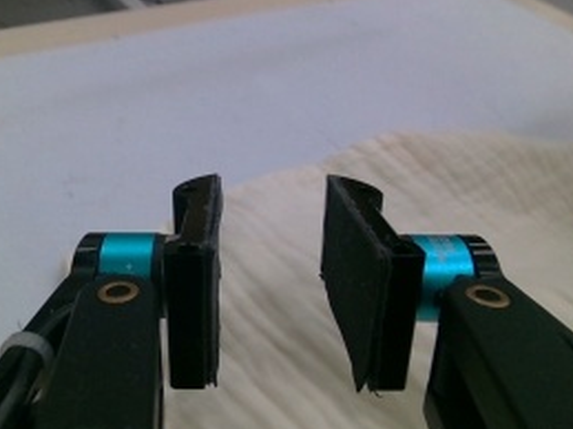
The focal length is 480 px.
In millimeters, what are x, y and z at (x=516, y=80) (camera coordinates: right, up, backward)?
(176, 104, -389)

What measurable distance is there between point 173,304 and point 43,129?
0.21m

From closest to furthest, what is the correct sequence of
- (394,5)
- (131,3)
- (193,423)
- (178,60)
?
1. (193,423)
2. (178,60)
3. (394,5)
4. (131,3)

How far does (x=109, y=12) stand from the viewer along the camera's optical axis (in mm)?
1584

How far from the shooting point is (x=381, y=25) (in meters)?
0.42

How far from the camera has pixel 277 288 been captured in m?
0.21

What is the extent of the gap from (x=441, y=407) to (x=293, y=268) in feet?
0.47

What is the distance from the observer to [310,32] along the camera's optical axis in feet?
1.26

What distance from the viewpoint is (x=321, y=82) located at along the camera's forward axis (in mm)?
331

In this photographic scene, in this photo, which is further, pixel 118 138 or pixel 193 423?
pixel 118 138

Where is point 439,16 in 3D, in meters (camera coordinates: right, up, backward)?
(0.139, 0.183, -0.452)

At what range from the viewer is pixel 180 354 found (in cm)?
7.6

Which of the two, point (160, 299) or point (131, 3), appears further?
point (131, 3)

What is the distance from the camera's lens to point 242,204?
236 mm

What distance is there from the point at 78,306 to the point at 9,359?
0.035ft

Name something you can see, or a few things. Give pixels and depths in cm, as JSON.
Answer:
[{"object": "cloth", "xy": [463, 217], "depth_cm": 26.4}]

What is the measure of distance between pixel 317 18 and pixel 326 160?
0.620 feet

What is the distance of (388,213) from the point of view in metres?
0.25
